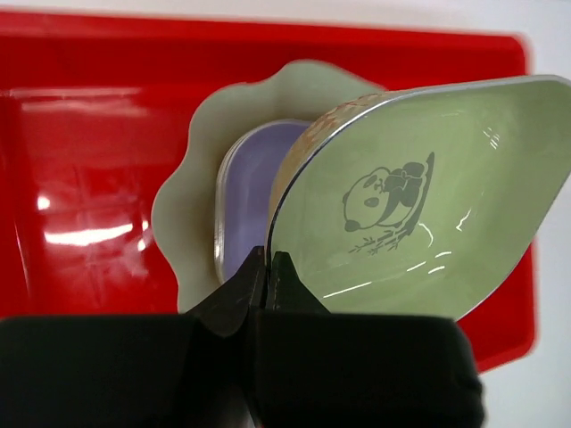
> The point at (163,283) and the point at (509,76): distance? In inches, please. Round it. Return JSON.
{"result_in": 14}
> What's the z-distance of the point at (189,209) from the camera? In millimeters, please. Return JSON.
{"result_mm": 227}
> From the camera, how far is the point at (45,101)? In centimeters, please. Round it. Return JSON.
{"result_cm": 24}
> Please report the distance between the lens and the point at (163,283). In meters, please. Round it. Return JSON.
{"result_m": 0.28}
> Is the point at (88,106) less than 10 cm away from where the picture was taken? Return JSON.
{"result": false}
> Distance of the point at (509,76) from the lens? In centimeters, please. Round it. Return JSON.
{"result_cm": 31}
